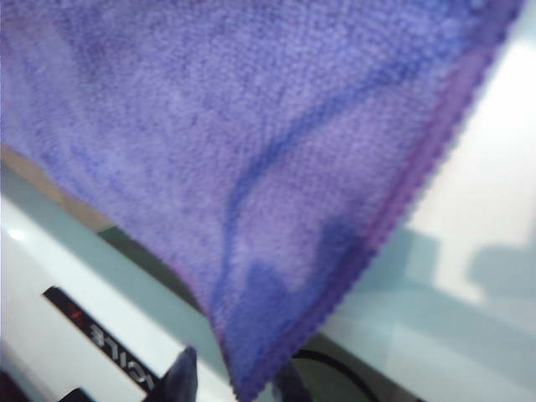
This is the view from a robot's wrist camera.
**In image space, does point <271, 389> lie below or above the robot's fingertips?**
In the camera image, point <271, 389> is below the robot's fingertips.

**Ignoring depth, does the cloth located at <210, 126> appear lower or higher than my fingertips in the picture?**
The cloth located at <210, 126> is higher in the picture.

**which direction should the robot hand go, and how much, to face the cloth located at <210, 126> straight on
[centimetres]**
In the plane at right angles to the fingers, the tool must move to align with the cloth located at <210, 126> by 0.7 cm to the left and 4.8 cm up.

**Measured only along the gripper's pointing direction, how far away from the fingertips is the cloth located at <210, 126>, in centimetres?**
In the gripper's forward direction, the gap from the tips to the cloth located at <210, 126> measures 2.9 cm.

